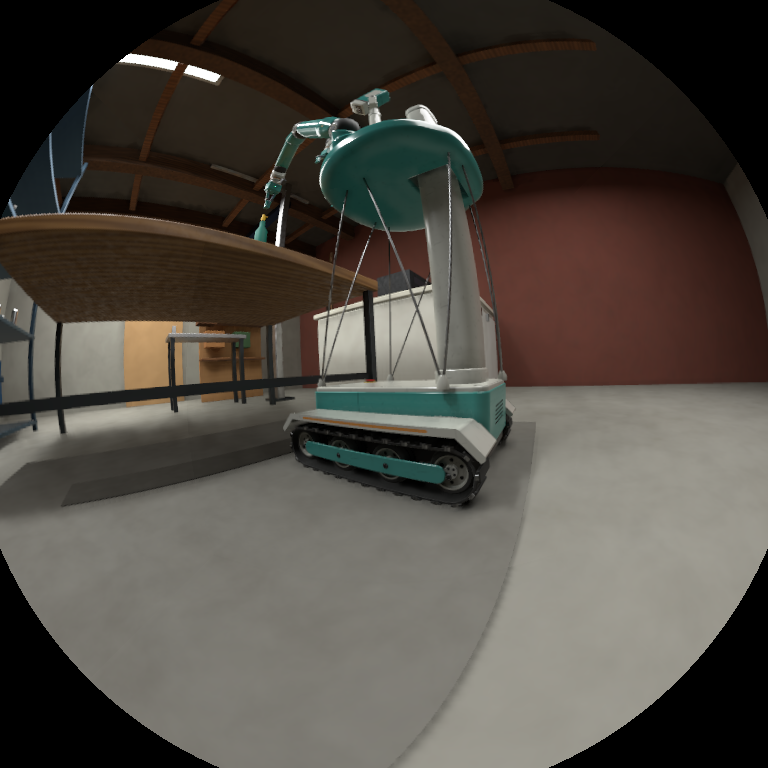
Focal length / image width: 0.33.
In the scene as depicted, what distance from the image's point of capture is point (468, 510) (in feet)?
1.305

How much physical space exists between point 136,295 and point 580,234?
14.024 feet

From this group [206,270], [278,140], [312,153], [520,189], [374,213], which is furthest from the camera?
[520,189]

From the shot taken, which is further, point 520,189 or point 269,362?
point 520,189

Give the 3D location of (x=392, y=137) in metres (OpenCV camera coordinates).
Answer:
(0.021, -0.623, 0.418)

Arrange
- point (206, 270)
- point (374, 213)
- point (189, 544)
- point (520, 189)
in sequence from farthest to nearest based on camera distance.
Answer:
point (520, 189), point (206, 270), point (374, 213), point (189, 544)

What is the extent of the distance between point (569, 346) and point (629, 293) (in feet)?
3.672

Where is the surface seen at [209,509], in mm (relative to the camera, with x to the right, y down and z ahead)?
(-355, 255, 382)

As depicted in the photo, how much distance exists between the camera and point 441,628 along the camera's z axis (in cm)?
16.2

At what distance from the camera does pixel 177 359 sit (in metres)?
3.011

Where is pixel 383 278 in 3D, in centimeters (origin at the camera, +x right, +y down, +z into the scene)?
(-0.5, -110.9, 249.0)

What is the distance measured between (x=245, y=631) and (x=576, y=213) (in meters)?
4.081

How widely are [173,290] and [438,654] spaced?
164.2cm

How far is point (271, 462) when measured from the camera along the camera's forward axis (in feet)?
2.264

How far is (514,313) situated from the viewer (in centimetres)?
276.6

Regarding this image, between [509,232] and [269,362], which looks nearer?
[269,362]

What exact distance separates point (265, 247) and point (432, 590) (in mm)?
1190

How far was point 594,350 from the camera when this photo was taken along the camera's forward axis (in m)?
2.215

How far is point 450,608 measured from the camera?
0.620 ft

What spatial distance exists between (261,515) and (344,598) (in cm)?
25.7

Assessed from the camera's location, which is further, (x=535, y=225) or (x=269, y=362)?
(x=535, y=225)

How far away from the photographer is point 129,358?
7.618 feet

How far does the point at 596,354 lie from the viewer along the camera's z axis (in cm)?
220.3
